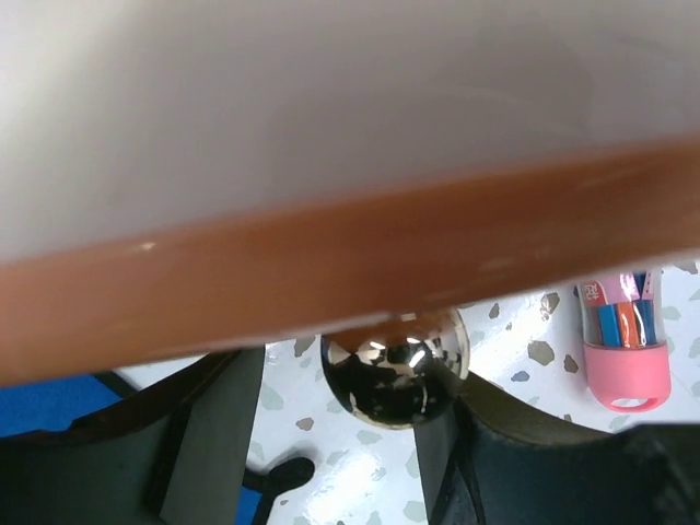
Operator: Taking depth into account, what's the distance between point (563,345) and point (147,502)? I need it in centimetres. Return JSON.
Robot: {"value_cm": 26.8}
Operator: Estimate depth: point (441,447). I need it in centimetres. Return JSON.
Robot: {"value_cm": 9.0}
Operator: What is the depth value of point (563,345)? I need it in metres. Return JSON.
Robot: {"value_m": 0.275}
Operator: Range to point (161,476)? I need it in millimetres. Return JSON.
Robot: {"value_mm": 69}
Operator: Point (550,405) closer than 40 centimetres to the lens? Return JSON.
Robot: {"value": true}
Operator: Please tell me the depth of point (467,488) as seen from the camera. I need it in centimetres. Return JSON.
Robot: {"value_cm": 7.1}
